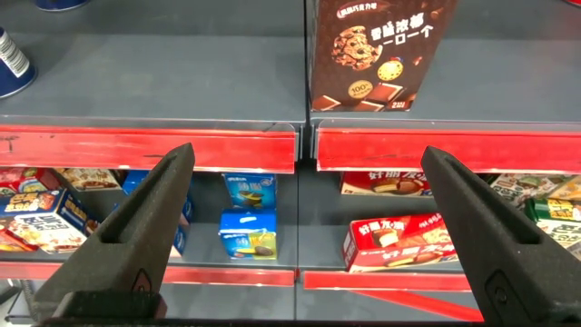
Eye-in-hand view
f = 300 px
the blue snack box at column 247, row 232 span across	4 in
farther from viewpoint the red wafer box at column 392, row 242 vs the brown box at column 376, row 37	the red wafer box
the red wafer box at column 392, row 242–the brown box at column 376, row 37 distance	15 in
